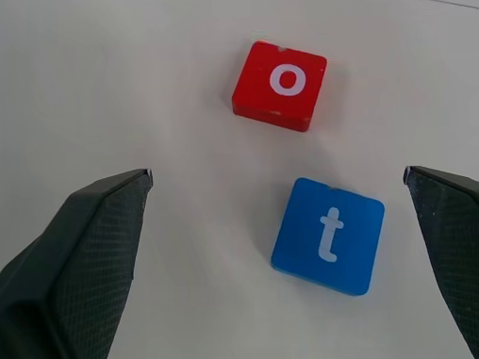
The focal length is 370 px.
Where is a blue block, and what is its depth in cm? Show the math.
Pixel: (326, 244)
Edge pixels: (282, 222), (375, 251)
Apparent size = sqrt((375 - 282)^2 + (251 - 222)^2) = 97 px
True size: about 3.4 cm
Distance = focal length * true size / apparent size = 370 * 3.4 / 97 = 13.0 cm
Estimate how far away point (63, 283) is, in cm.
5.9
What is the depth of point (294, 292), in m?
0.14
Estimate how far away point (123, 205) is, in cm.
8.4
